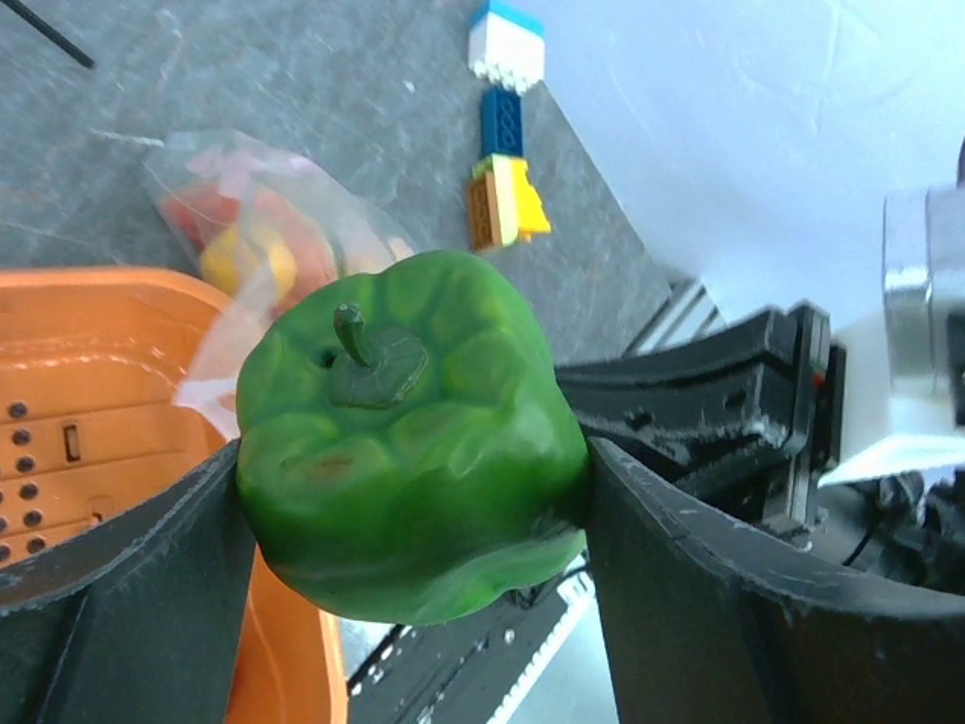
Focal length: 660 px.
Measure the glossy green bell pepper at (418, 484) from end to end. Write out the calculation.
Physical size ~ 7.4 cm
Edge pixels: (339, 279), (468, 614)
Size in the image = sqrt((468 - 339)**2 + (614 - 279)**2) = 359 px
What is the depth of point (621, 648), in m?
0.116
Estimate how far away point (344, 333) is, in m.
0.117
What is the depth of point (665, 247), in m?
0.720
